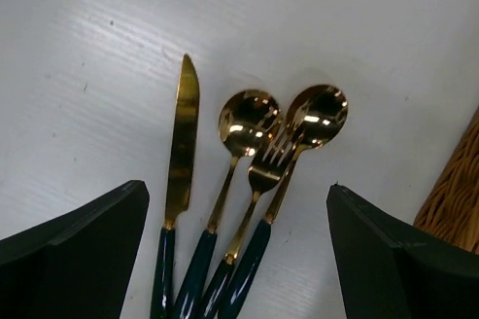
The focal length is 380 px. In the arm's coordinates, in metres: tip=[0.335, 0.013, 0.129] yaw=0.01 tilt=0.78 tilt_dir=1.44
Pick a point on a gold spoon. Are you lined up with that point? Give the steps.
Gold spoon: pixel (251, 118)
Where the gripper would land if lowered vertically: (219, 155)
Error right in the picture ~ 0.019 m
Error up in the picture ~ 0.026 m
Picture right, in the arm's axes = (cos(yaw), sin(yaw)) = (cos(0.01), sin(0.01)) = (1.000, 0.010)
Picture up, in the arm's axes = (-sin(yaw), cos(yaw)) = (-0.010, 1.000)
Move = error right * picture right + error up * picture up = 0.019 * (1.000, 0.010) + 0.026 * (-0.010, 1.000) = (0.019, 0.026) m
Goal = tip + move = (0.335, 0.013) + (0.019, 0.026) = (0.354, 0.039) m
Length of the move = sqrt(0.019**2 + 0.026**2) = 0.032 m
Lined up (within 0.02 m)? 0.032 >= 0.02, so no
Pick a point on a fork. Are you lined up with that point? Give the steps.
Fork: pixel (272, 159)
Where the gripper would land if lowered vertically: (219, 155)
Error right in the picture ~ 0.035 m
Error up in the picture ~ -0.002 m
Picture right, in the arm's axes = (cos(yaw), sin(yaw)) = (cos(0.01), sin(0.01)) = (1.000, 0.010)
Picture up, in the arm's axes = (-sin(yaw), cos(yaw)) = (-0.010, 1.000)
Move = error right * picture right + error up * picture up = 0.035 * (1.000, 0.010) + (-0.002) * (-0.010, 1.000) = (0.035, -0.002) m
Goal = tip + move = (0.335, 0.013) + (0.035, -0.002) = (0.370, 0.011) m
Length of the move = sqrt(0.035**2 + (-0.002)**2) = 0.035 m
Lined up (within 0.02 m)? 0.035 >= 0.02, so no
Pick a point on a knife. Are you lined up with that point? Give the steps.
Knife: pixel (188, 91)
Where the gripper would land if lowered vertically: (219, 155)
Error right in the picture ~ -0.020 m
Error up in the picture ~ 0.042 m
Picture right, in the arm's axes = (cos(yaw), sin(yaw)) = (cos(0.01), sin(0.01)) = (1.000, 0.010)
Picture up, in the arm's axes = (-sin(yaw), cos(yaw)) = (-0.010, 1.000)
Move = error right * picture right + error up * picture up = -0.020 * (1.000, 0.010) + 0.042 * (-0.010, 1.000) = (-0.020, 0.042) m
Goal = tip + move = (0.335, 0.013) + (-0.020, 0.042) = (0.315, 0.055) m
Length of the move = sqrt((-0.020)**2 + 0.042**2) = 0.047 m
Lined up (within 0.02 m)? 0.047 >= 0.02, so no
